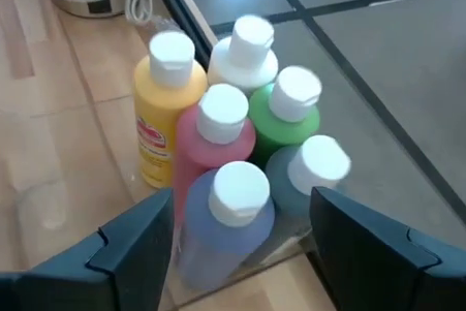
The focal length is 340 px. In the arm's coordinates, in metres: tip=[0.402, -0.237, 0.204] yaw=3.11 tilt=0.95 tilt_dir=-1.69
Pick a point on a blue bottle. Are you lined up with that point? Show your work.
Blue bottle: pixel (236, 212)
Where the gripper would land if lowered vertically: (200, 304)
Gap right in the image ~ 0.003 m
Gap up in the image ~ 0.016 m
Image right, in the arm's axes = (cos(yaw), sin(yaw)) = (cos(3.11), sin(3.11)) = (-1.000, 0.032)
Image up, in the arm's axes = (-sin(yaw), cos(yaw)) = (-0.032, -1.000)
Move = gap right * image right + gap up * image up = 0.003 * (-1.000, 0.032) + 0.016 * (-0.032, -1.000) = (-0.004, -0.016) m
New position = tip + move = (0.402, -0.237) + (-0.004, -0.016) = (0.398, -0.253) m
Distance to move = sqrt((-0.004)**2 + (-0.016)**2) = 0.016 m
Lined up (within 0.02 m)? 0.016 < 0.02, so yes
